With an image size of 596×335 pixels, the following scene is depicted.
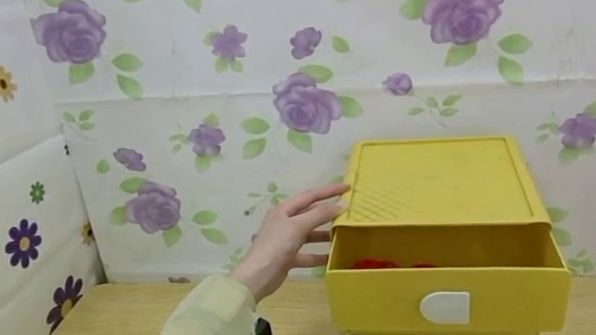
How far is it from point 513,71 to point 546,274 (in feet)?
1.039

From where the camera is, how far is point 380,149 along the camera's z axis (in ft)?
2.108

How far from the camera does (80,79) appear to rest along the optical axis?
694 millimetres

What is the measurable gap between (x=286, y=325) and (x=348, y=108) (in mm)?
310

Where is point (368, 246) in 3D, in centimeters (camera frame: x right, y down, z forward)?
(7.4, 9.1, 57.3)

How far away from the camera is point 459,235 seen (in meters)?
0.549

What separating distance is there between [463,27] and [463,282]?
1.145ft

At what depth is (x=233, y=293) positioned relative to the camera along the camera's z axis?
418 mm

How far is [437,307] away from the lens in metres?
0.427

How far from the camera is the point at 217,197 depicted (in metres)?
0.749

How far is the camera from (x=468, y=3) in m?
0.622

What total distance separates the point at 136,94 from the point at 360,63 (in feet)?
0.912

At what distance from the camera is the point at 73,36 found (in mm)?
674

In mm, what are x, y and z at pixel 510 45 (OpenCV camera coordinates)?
(241, -153, 635)

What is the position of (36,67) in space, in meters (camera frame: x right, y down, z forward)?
(-0.302, -0.128, 0.666)

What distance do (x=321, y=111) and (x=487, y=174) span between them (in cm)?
23.0

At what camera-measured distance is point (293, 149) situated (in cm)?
71.9
